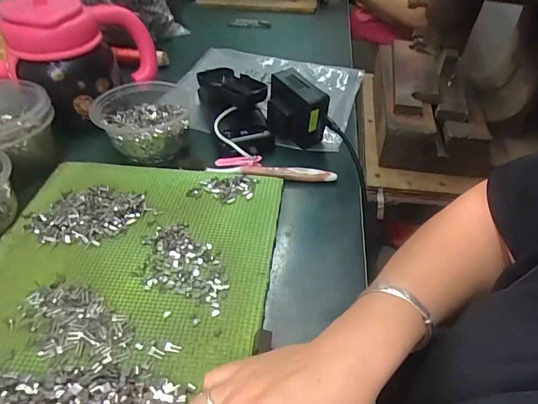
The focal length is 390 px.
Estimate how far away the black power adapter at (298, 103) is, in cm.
49.6
